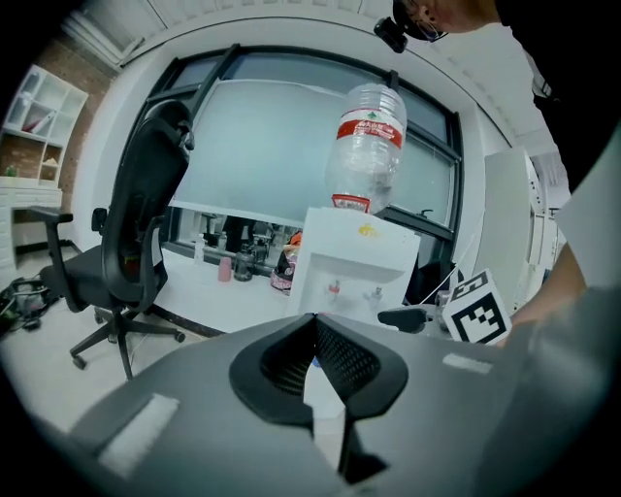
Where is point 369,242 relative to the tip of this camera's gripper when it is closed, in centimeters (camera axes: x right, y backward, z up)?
(11.8, -20.1, 6.3)

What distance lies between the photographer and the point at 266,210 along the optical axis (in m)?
0.992

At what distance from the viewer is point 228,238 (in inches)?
42.75

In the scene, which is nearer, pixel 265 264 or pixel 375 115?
pixel 375 115

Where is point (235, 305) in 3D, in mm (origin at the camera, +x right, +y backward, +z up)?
(-393, -676, -303)

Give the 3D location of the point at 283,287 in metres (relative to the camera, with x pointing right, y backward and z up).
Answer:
(-0.156, -0.791, -0.231)

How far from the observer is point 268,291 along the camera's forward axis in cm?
79.1

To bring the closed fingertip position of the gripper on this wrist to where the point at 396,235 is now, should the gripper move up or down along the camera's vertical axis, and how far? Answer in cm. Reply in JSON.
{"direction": "up", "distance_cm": 7.9}

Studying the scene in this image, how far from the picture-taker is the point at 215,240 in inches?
42.47

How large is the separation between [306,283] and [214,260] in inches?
36.11

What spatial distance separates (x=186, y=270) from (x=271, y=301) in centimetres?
57.1

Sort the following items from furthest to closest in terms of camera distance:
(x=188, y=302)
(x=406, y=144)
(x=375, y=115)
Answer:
(x=406, y=144) > (x=188, y=302) > (x=375, y=115)

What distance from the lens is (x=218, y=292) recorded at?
68.2 centimetres

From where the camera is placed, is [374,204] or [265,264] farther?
[265,264]

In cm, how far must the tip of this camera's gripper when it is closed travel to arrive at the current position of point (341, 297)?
27.4

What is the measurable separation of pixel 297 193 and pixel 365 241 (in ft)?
2.627

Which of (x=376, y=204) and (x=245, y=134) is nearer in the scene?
(x=376, y=204)

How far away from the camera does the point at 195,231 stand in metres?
1.041

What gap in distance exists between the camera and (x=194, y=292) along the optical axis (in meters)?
0.663

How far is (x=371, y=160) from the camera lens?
33.1 cm

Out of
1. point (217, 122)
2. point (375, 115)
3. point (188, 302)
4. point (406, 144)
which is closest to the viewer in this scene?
point (375, 115)

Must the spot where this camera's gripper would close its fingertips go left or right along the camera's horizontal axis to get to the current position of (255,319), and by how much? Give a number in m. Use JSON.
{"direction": "left", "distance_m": 0.289}

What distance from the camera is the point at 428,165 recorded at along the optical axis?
102.9cm

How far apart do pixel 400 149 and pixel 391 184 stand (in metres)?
0.113

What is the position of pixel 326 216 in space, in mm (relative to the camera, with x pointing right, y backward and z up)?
(31, -304, 62)

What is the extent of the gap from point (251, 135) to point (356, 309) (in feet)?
4.135

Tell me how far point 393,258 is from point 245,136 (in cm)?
123.7
